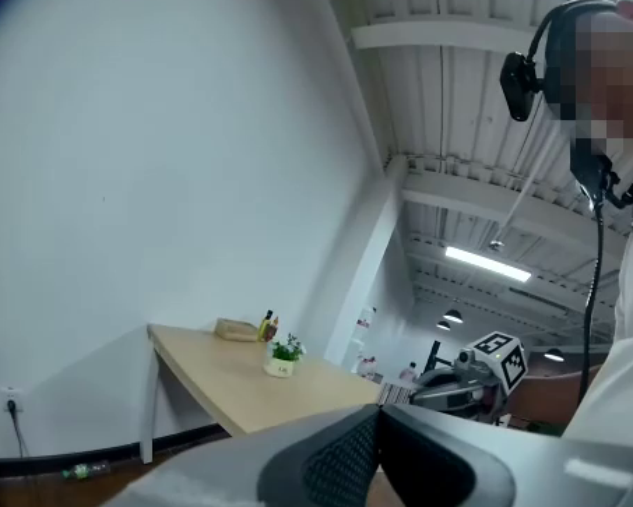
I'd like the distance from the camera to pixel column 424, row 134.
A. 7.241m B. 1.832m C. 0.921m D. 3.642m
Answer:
B. 1.832m
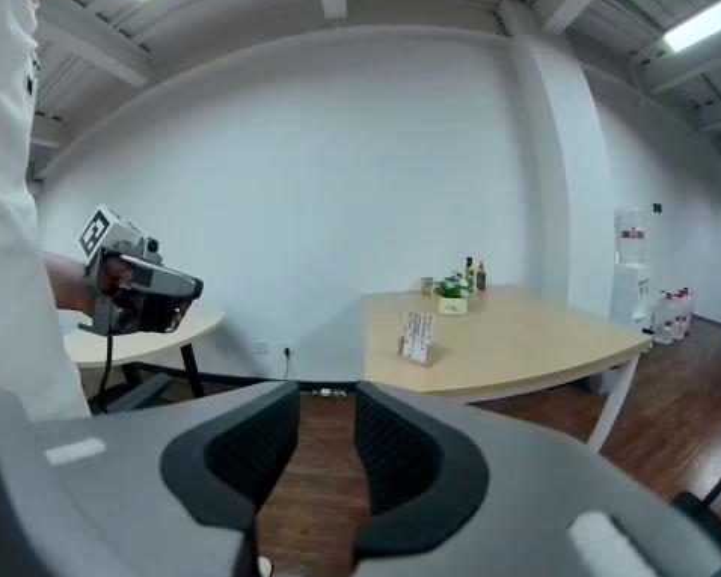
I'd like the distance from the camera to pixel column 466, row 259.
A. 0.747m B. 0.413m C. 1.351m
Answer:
C. 1.351m
